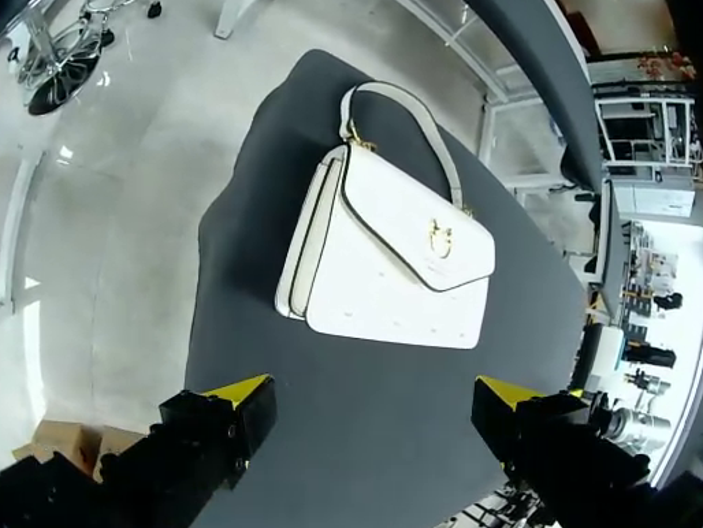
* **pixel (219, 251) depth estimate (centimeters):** 20
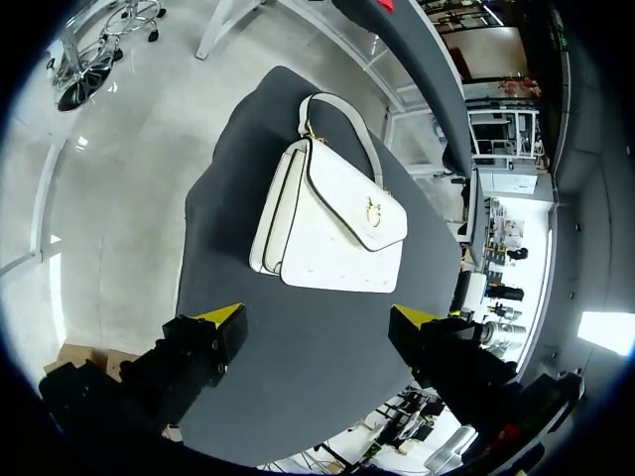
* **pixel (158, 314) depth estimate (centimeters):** 72
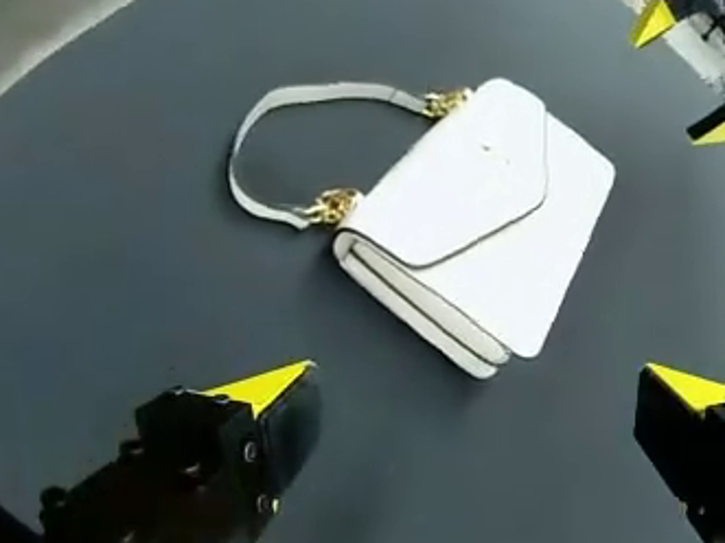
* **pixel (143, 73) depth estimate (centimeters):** 30
